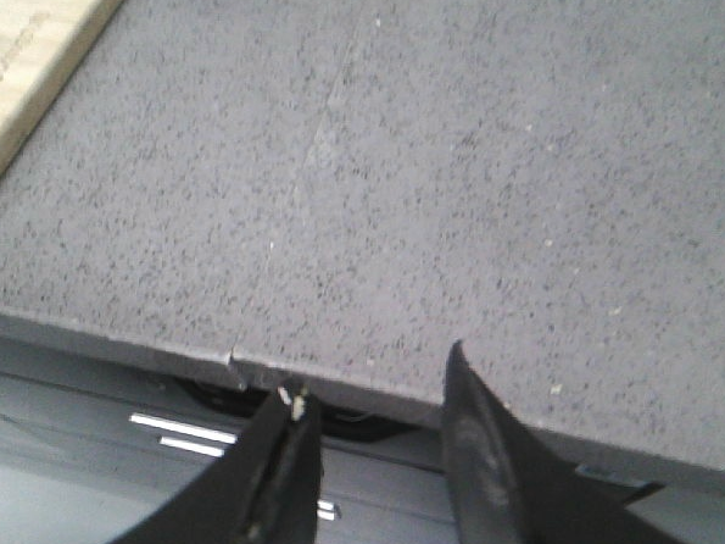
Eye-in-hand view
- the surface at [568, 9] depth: 37.2 centimetres
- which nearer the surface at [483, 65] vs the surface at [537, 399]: The surface at [537, 399]
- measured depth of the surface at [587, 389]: 25.4 centimetres
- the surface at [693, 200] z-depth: 29.9 centimetres
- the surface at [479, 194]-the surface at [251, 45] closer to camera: The surface at [479, 194]
